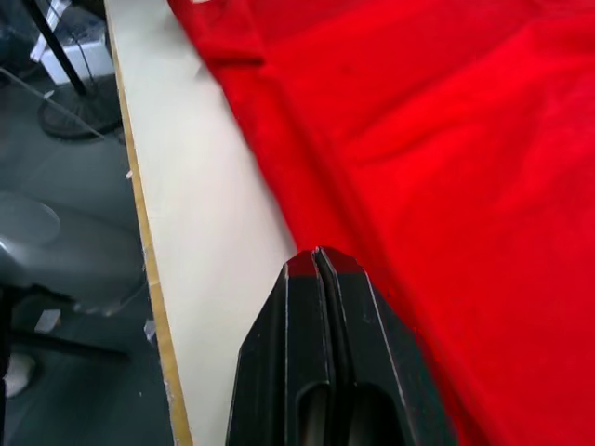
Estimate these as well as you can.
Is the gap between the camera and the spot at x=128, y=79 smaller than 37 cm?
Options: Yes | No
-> Yes
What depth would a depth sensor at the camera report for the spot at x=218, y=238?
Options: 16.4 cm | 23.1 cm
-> 16.4 cm
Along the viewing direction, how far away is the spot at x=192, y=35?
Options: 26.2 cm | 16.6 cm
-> 26.2 cm
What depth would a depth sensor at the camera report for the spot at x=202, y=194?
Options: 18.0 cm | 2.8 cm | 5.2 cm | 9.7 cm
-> 18.0 cm
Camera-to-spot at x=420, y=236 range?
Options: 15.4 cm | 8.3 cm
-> 15.4 cm
